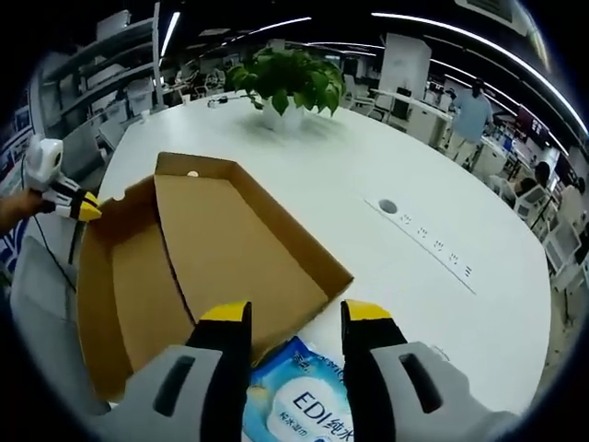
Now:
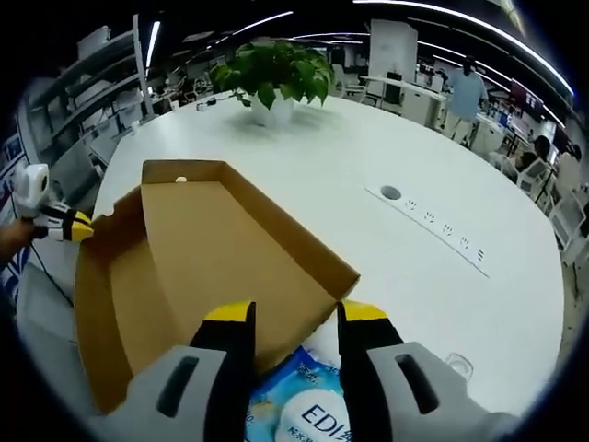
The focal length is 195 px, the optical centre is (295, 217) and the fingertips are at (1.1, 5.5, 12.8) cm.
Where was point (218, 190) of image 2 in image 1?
[227, 188]
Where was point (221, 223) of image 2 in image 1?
[230, 219]
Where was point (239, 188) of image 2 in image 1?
[249, 189]
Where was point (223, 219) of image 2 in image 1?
[232, 216]
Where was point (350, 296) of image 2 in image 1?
[346, 296]
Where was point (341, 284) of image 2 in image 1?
[336, 284]
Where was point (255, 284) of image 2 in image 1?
[257, 281]
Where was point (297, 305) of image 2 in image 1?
[296, 299]
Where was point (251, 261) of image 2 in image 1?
[257, 257]
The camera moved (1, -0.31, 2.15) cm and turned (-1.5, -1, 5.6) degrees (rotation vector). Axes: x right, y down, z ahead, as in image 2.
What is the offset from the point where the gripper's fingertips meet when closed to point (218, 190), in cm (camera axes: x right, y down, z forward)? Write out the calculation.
Match in image 1: (227, 188)
Lens distortion: too large to triangulate
Estimated depth ≈ 31.2 cm
Right of the camera ≈ -13.2 cm
Down from the camera ≈ -4.7 cm
From the fingertips = (right, down, depth) - fingertips = (-13.2, -4.7, 31.2) - (1.1, 5.5, 12.8) = (-14.3, -10.2, 18.4) cm
Between the fingers? no
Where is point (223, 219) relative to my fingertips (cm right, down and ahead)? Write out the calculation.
Match in image 1: (232, 216)
Lens distortion: too large to triangulate
Estimated depth ≈ 24.5 cm
Right of the camera ≈ -9.6 cm
Down from the camera ≈ 0.3 cm
From the fingertips = (right, down, depth) - fingertips = (-9.6, 0.3, 24.5) - (1.1, 5.5, 12.8) = (-10.7, -5.2, 11.7) cm
Between the fingers? no
